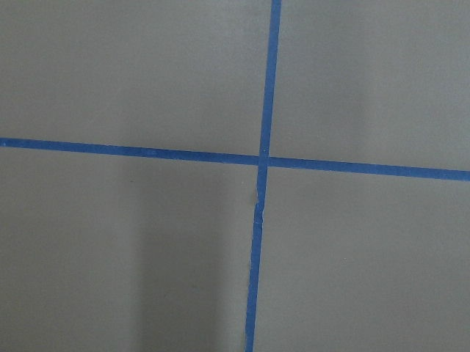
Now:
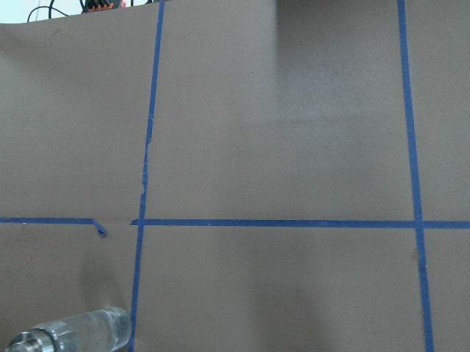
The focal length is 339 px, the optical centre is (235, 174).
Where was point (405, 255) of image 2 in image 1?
[241, 198]
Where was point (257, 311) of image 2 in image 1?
[57, 257]
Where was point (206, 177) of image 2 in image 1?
[0, 78]
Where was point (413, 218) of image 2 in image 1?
[257, 154]
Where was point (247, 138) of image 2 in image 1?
[60, 27]
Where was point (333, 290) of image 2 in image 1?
[152, 235]
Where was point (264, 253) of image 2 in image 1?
[71, 186]
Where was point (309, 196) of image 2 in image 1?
[135, 114]
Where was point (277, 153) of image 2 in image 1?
[98, 52]
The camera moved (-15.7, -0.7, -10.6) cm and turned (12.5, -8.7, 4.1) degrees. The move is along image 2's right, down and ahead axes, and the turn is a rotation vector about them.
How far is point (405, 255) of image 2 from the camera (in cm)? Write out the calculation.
Same point in image 1: (241, 198)
Lens distortion: small
Without the rotation = (241, 198) rotated by (-12.5, 8.7, -4.1) degrees = (299, 273)
Disparity in x = 299 − 405 = -106 px
Pixels from centre = 299 − 235 = 64 px
Depth = (focal length × move right − pixels from centre × move ahead) ÷ disparity = (339 × (-15.7) − 64 × (-10.6)) ÷ (-106) = (-5322.3 − (-678.4)) ÷ (-106) = -4643.9 ÷ (-106) = 43.8 cm
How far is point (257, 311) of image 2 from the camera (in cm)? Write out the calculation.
Same point in image 1: (57, 257)
Lens distortion: small
Without the rotation = (57, 257) rotated by (-12.5, 8.7, -4.1) degrees = (116, 344)
Disparity in x = 116 − 257 = -141 px
Pixels from centre = 116 − 235 = -119 px
Depth = (focal length × move right − pixels from centre × move ahead) ÷ disparity = (339 × (-15.7) − (-119) × (-10.6)) ÷ (-141) = (-5322.3 − 1261.4) ÷ (-141) = -6583.7 ÷ (-141) = 46.7 cm
